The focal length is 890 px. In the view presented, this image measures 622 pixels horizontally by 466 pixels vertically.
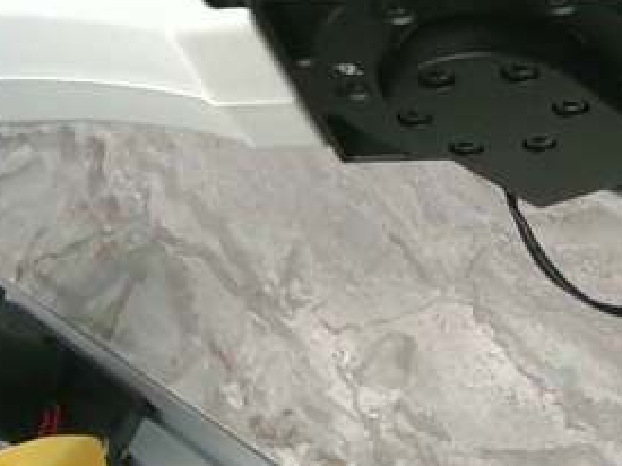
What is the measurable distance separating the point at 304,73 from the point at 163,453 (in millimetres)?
422

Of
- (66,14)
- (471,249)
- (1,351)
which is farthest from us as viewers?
(1,351)

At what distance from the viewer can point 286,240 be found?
21.17 inches

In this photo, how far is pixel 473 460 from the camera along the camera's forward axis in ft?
1.343

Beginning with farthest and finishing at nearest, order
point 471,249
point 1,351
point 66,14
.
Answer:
point 1,351 > point 471,249 > point 66,14

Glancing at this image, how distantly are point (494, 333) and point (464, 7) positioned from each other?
313 mm

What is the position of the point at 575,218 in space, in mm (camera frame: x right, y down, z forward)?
(129, -7, 420)

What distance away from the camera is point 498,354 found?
420mm

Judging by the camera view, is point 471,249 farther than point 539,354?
Yes

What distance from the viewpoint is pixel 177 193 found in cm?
62.1

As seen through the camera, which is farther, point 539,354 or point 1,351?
point 1,351

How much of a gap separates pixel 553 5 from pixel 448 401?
322 mm

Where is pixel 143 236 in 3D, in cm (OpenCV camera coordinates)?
(-11.2, 0.1, 62.6)

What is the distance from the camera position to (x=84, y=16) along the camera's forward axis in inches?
6.08

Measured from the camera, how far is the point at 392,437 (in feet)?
1.448

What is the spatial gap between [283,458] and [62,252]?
0.280m

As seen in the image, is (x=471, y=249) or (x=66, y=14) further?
(x=471, y=249)

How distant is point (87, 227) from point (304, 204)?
206mm

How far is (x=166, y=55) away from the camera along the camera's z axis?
156 millimetres

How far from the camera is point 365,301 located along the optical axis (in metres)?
0.483

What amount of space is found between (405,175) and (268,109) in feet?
1.110

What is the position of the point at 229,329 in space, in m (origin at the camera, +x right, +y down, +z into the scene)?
(-0.046, 0.055, 0.539)

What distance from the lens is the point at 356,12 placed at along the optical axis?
135mm
